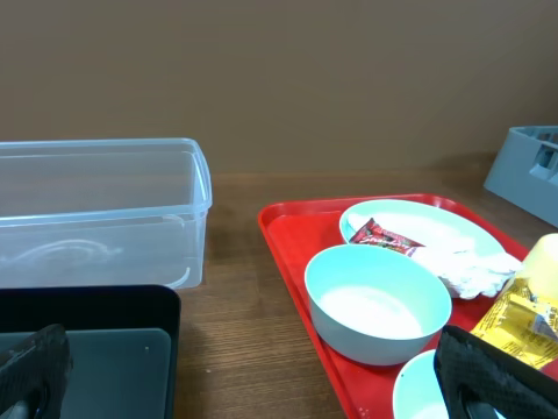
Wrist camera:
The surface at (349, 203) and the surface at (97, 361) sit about 37.0 cm from each other.
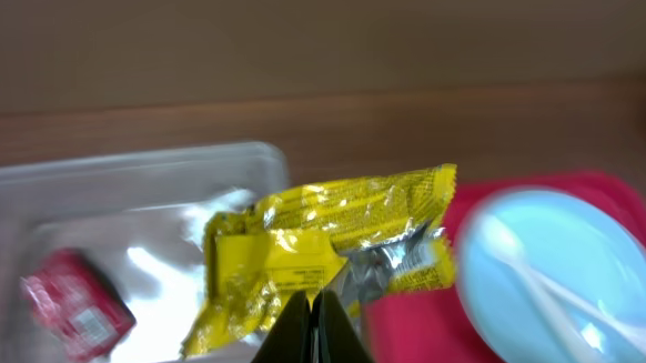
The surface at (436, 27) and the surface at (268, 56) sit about 18.0 cm from each other.
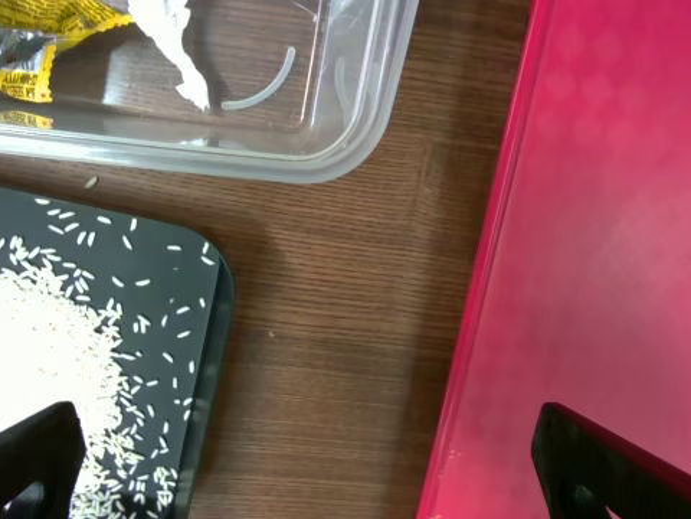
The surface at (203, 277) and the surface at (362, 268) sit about 7.4 cm from each other.
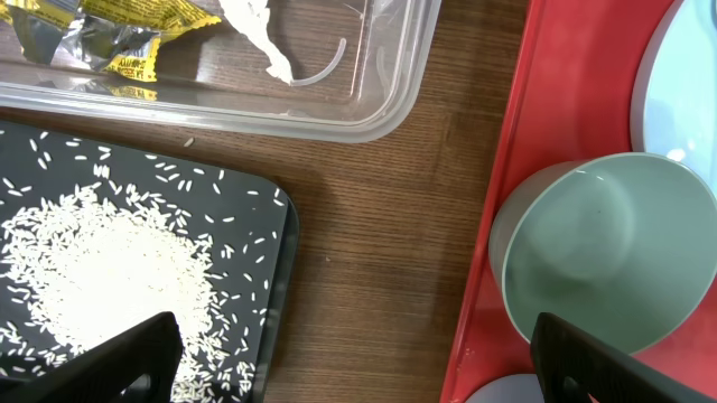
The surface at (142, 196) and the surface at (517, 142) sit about 22.1 cm from each other.
